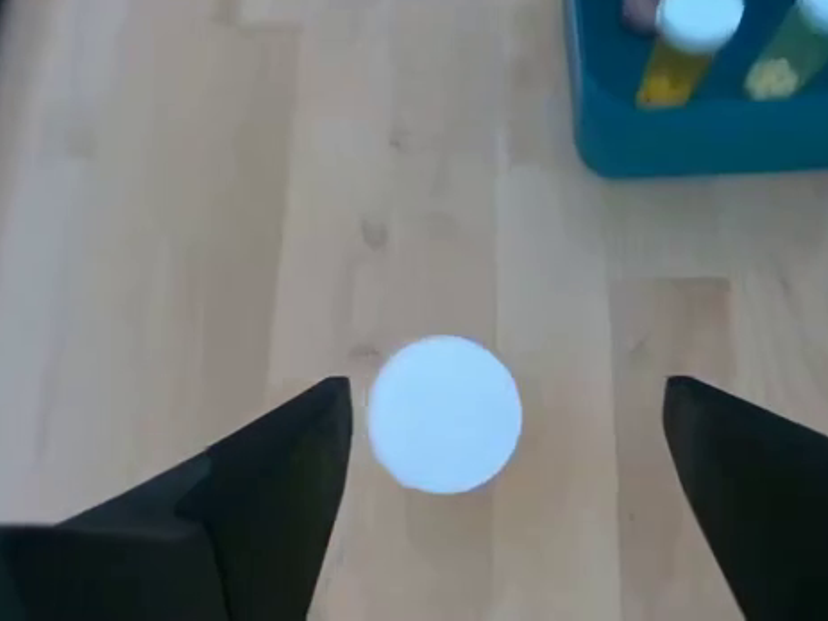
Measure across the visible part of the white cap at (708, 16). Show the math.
Real size ≈ 2.7 cm
Edge pixels: (657, 16), (741, 16)
Size in pixels = 741 - 657 = 84 px
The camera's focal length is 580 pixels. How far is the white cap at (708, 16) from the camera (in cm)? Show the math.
Distance = focal length * real size / size in pixels = 580 * 2.7 / 84 = 18.6 cm
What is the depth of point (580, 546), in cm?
21.4
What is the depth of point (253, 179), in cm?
26.1
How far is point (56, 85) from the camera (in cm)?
28.2
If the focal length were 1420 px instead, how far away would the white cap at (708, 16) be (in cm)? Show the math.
Distance = focal length * real size / size in pixels = 1420 * 2.7 / 84 = 45.6 cm
